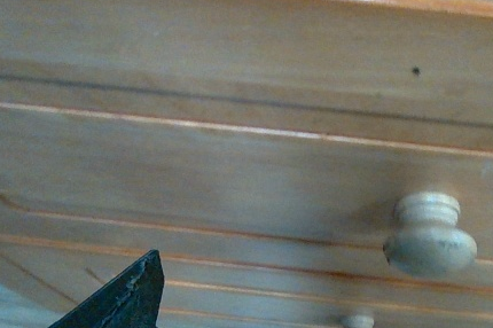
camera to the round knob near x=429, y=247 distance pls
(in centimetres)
about 11.5 cm
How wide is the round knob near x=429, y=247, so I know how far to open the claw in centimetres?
about 1.9 cm
